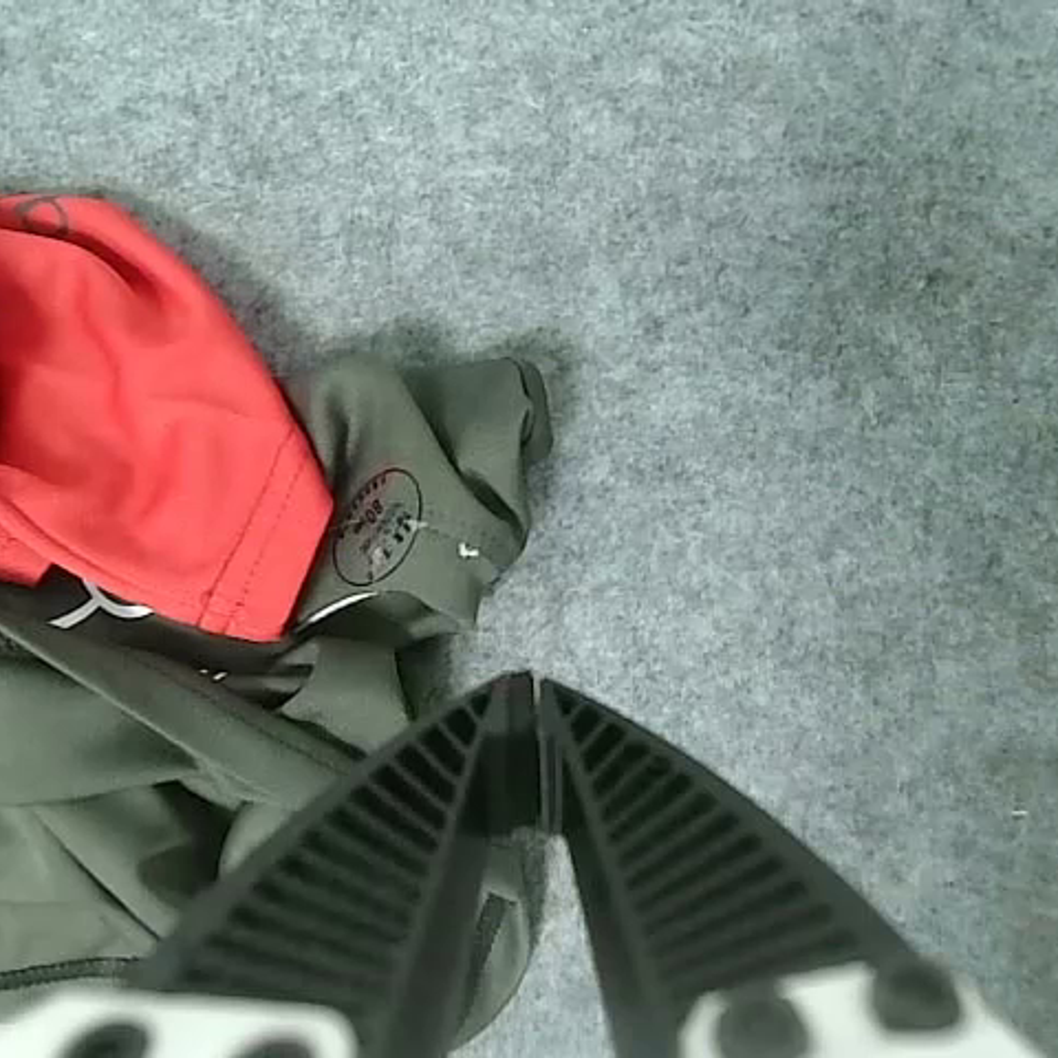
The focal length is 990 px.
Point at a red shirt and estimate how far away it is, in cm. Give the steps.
Location: (95, 428)
Edges: (111, 206), (111, 589)
Size in pixels = 589 - 206 = 383 px
Actual size ~ 9.6 cm
Depth = focal length * actual size / size in pixels = 990 * 9.6 / 383 = 24.8 cm
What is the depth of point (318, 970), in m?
0.08
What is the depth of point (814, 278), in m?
0.25
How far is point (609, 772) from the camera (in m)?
0.11
